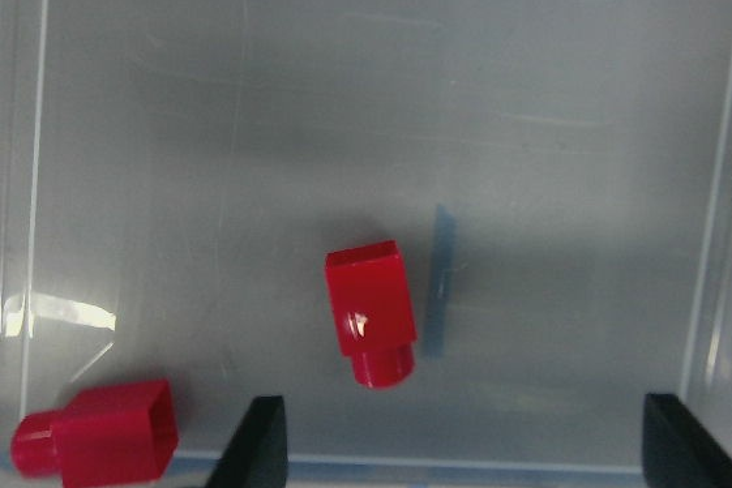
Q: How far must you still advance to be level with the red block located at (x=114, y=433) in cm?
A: 7.1
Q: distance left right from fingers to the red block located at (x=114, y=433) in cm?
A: left 13.2
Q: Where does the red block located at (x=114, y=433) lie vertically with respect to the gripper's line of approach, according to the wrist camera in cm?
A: down 4.6
